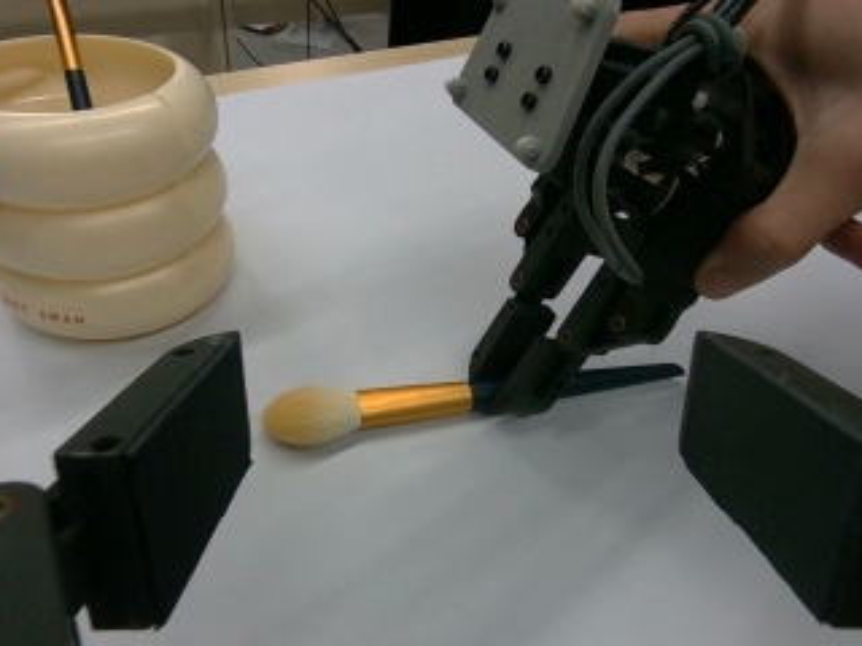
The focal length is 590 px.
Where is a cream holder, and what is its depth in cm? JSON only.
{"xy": [84, 189], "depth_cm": 19.9}
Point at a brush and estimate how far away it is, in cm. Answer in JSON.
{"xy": [313, 413], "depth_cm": 21.5}
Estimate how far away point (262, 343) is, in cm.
26.1
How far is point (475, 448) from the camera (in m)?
0.231
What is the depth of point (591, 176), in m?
0.167
